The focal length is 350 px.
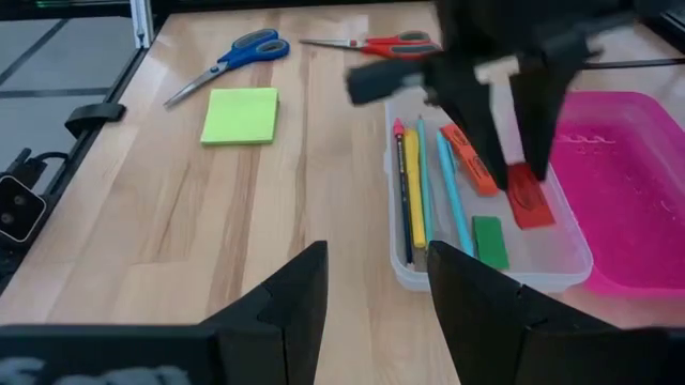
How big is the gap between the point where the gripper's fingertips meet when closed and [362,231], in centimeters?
18.6

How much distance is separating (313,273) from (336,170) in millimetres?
262

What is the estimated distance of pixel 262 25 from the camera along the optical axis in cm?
53.4

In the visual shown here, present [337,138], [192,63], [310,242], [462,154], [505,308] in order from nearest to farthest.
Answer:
[505,308], [310,242], [462,154], [337,138], [192,63]

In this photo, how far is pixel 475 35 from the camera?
0.191m

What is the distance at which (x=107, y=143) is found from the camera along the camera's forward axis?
0.372m

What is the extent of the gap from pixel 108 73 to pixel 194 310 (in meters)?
0.394

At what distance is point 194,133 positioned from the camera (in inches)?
14.96

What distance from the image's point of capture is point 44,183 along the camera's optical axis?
0.337 metres

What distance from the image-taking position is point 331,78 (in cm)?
43.8

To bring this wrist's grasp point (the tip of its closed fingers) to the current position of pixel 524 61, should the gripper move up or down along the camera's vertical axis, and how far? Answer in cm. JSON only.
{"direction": "up", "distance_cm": 9.6}

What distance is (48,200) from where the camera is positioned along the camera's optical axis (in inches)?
12.57

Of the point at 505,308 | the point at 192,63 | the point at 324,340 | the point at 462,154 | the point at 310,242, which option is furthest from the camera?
the point at 192,63

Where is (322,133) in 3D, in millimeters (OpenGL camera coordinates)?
(-23, 65, -373)

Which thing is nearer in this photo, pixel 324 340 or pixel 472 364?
pixel 472 364

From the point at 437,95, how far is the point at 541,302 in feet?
0.520

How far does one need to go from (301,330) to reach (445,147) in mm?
302

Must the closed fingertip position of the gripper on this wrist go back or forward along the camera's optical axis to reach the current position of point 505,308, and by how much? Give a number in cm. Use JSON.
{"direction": "back", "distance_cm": 4.5}

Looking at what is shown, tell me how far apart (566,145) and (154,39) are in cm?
56.9

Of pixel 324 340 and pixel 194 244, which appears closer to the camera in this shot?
pixel 324 340

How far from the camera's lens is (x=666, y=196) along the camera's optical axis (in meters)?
0.305

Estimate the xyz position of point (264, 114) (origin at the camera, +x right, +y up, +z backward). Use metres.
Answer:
(-0.086, 0.085, -0.377)

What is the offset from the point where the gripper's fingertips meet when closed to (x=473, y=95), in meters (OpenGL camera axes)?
(0.064, 0.074, -0.088)

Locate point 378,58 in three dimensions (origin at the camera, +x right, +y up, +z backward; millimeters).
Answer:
(47, 181, -464)

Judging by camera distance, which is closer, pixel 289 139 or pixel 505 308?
pixel 505 308

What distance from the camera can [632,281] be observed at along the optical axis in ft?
0.843
